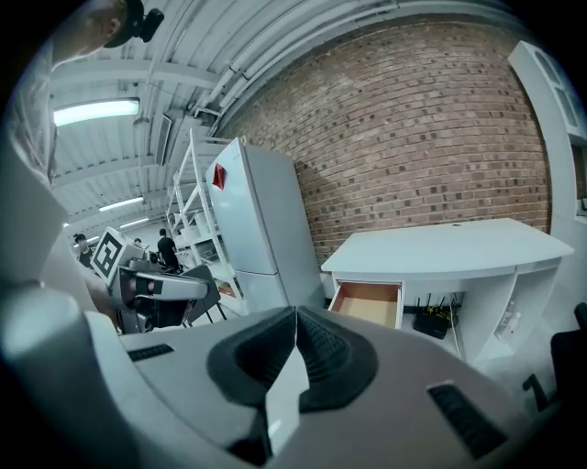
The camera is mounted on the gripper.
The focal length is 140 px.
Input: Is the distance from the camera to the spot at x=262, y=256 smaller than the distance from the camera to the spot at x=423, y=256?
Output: no
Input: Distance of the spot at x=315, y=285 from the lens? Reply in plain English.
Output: Along the camera's viewing axis, the spot at x=315, y=285 is 124.0 cm out.
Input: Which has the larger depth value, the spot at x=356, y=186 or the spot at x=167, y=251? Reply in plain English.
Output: Measured from the camera, the farther of the spot at x=356, y=186 and the spot at x=167, y=251 is the spot at x=167, y=251.
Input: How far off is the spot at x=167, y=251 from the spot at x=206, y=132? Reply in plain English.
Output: The Euclidean distance from the spot at x=206, y=132 to the spot at x=167, y=251 measures 310.7 cm.
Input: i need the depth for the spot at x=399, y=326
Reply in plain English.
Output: Seen from the camera, the spot at x=399, y=326 lies at a depth of 39.6 cm.
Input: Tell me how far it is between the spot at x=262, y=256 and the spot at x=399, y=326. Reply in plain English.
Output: The actual distance between the spot at x=262, y=256 and the spot at x=399, y=326 is close to 76.6 cm.
